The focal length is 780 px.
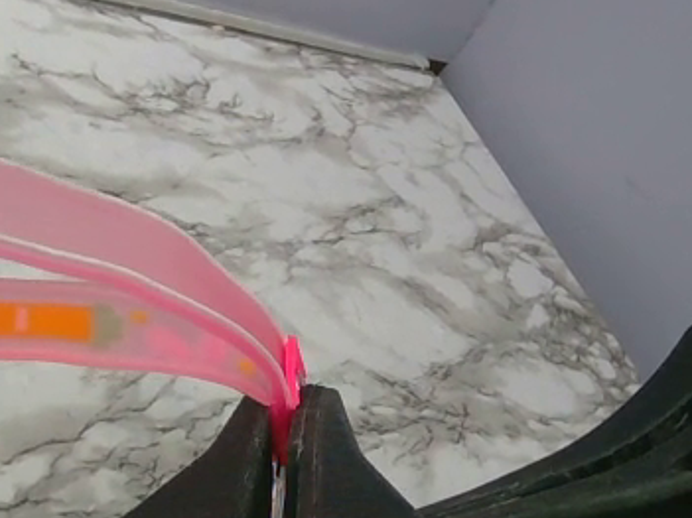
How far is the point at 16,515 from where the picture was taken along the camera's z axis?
0.32 m

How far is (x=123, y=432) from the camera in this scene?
14.53 inches

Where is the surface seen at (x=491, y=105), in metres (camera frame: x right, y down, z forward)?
(0.157, -0.165, 0.850)

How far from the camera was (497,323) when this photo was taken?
60.2 cm

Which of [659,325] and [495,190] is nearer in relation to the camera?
[659,325]

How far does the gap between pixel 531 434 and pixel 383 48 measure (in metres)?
0.46

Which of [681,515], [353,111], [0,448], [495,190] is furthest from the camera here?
[495,190]

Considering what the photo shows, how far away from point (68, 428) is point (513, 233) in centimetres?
46.7

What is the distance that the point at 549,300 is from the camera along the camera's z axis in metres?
0.67

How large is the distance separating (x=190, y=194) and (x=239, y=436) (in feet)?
1.35

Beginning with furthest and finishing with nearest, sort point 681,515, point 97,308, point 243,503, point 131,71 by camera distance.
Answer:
point 131,71 → point 681,515 → point 97,308 → point 243,503

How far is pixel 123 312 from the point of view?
113mm

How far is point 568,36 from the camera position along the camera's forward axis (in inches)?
30.74

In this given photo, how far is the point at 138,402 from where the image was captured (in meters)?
0.39

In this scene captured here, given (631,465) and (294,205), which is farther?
(294,205)

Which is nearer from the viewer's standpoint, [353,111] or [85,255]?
[85,255]

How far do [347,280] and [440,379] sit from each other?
9.3cm

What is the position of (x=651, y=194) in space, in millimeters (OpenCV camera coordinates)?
(277, -58, 712)

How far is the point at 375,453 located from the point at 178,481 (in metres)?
0.36

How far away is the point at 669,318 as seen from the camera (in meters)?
0.69

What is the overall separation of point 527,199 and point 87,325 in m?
0.73

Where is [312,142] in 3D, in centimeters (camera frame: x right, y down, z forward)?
(-2.7, -9.3, 62.9)

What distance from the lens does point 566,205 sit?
2.545 feet
